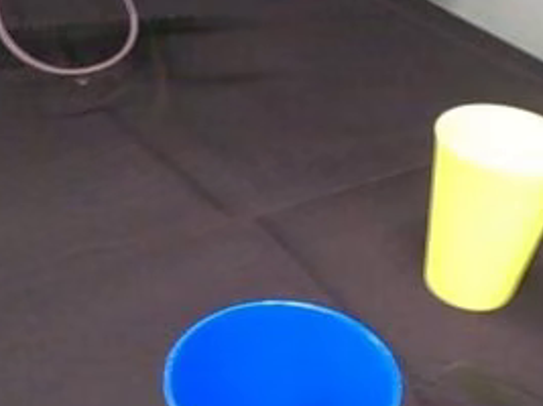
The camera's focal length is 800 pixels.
Operator: Out of the yellow-green cup located at (495, 204) and the spot at (334, 80), which one is the farther away? Answer in a sentence.
Robot: Of the yellow-green cup located at (495, 204) and the spot at (334, 80), the more distant from the viewpoint is the spot at (334, 80).
Operator: How far is the spot at (277, 141) from where the picture was taken? Answer in a sentence.
Robot: The spot at (277, 141) has a depth from the camera of 49.7 cm.
Operator: Can you tell how far the spot at (222, 283) is from the camera? Answer in a sentence.
Robot: From the look of it, the spot at (222, 283) is 37.7 cm from the camera.
Operator: Could you work out the distance between the yellow-green cup located at (495, 204) and the spot at (149, 124)? Answer in a sentence.
Robot: A straight line from the yellow-green cup located at (495, 204) to the spot at (149, 124) would be 24.4 cm long.
Operator: Tell me how far into the scene the spot at (450, 124) sits, measured from the camera. Answer in a sentence.
Robot: The distance between the lens and the spot at (450, 124) is 36.5 cm.
Operator: Order the spot at (450, 380) and the spot at (149, 124) by distance to the camera: which is closest? Answer in a sentence.
Robot: Of the spot at (450, 380) and the spot at (149, 124), the one in front from the camera's view is the spot at (450, 380).
